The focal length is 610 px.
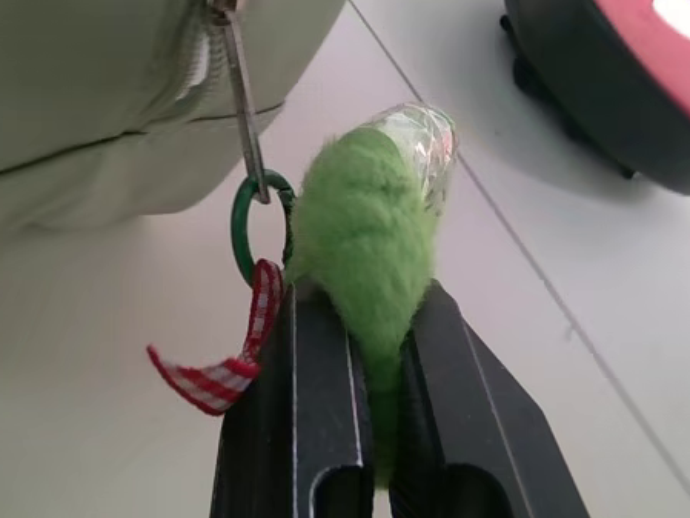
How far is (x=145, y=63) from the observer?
99 mm

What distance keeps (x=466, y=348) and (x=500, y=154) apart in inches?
10.84

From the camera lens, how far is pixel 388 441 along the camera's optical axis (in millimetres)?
68

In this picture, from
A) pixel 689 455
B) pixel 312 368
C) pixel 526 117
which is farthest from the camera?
pixel 526 117

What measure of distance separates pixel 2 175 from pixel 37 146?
11 mm

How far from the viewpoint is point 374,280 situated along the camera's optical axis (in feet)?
0.231

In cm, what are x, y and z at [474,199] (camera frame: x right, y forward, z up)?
(6.1, 29.6, 2.9)

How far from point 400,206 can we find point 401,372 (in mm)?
20

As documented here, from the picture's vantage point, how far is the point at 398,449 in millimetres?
67

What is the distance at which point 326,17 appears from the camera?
13.0 centimetres

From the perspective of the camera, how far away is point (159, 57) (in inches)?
3.94

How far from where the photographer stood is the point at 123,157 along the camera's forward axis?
0.125 m

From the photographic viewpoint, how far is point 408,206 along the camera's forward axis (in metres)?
0.076

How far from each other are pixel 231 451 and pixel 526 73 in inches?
14.14

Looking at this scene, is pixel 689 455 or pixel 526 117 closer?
pixel 689 455

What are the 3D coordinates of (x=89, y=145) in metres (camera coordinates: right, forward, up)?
(-0.050, 0.115, 0.022)

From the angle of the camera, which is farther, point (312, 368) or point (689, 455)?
point (689, 455)
